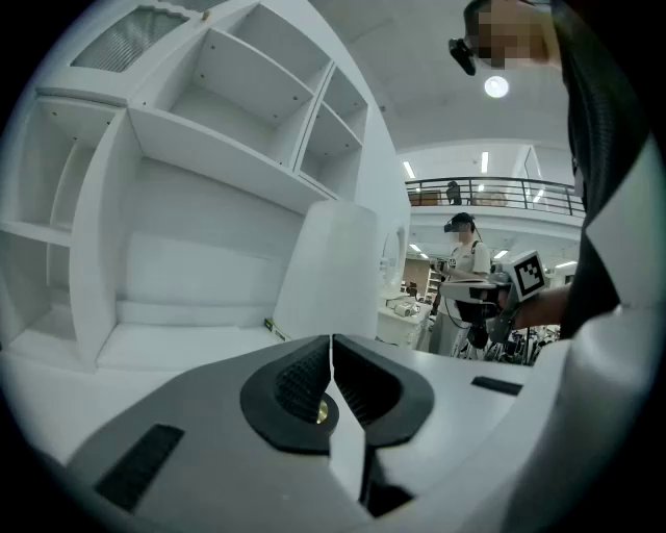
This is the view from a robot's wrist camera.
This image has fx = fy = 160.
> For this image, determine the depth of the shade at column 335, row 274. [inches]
Looks like 6.8 in.
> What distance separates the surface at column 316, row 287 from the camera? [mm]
172 mm or so.
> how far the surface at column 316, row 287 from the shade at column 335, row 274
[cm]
roughly 2.6 cm
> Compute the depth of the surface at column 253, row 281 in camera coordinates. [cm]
Depth: 56.1 cm.
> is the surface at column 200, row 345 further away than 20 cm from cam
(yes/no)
Yes.
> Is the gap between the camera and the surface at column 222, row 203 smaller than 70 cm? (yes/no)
Yes.
